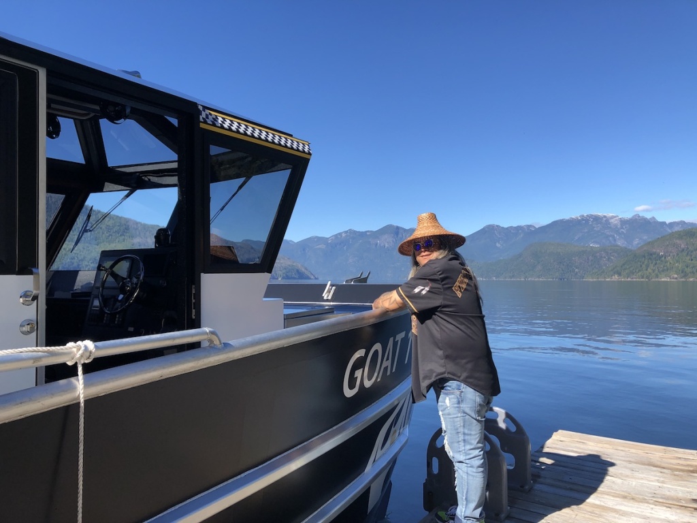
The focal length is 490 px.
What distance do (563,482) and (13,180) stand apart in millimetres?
4398

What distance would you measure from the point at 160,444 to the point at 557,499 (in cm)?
333

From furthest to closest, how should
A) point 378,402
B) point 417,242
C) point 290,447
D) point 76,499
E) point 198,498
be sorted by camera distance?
point 378,402, point 417,242, point 290,447, point 198,498, point 76,499

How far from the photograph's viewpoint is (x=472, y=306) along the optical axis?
2.58 m

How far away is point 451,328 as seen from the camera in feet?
8.46

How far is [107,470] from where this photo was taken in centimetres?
148

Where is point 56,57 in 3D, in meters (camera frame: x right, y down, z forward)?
(-1.27, -0.89, 2.13)

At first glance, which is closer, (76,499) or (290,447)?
(76,499)

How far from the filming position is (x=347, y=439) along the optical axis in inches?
117

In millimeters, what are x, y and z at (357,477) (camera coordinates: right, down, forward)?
(62, 1460, 3299)

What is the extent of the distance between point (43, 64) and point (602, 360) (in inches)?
605

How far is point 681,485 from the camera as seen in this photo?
402cm

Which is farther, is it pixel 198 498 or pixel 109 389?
pixel 198 498

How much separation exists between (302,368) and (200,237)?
1.03 m

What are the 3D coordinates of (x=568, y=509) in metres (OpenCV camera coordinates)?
(1.63, 1.84, 3.62)

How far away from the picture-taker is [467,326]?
2.58 m

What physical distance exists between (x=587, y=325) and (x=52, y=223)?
24714 millimetres

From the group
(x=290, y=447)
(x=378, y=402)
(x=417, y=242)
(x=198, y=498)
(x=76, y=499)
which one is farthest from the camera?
(x=378, y=402)

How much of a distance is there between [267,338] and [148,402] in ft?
1.98

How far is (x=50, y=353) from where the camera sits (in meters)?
1.26

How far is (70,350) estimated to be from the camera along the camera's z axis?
51.4 inches

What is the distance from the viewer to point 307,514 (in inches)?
105
